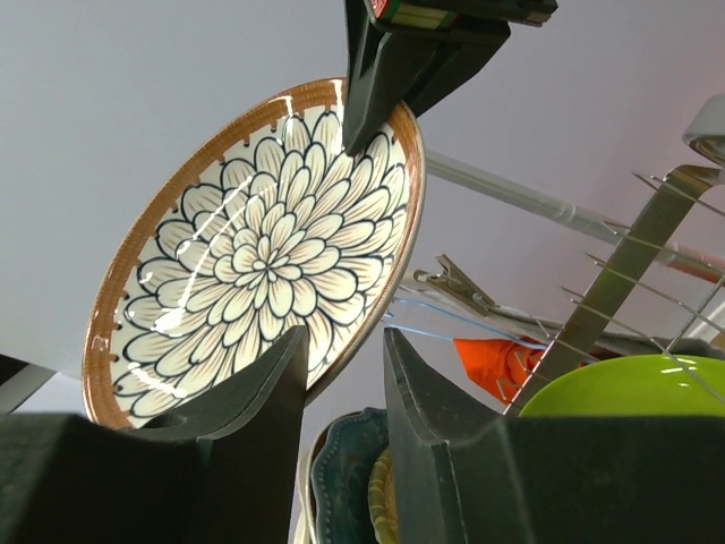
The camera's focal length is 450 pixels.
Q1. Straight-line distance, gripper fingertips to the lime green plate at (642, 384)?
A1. 21.6 centimeters

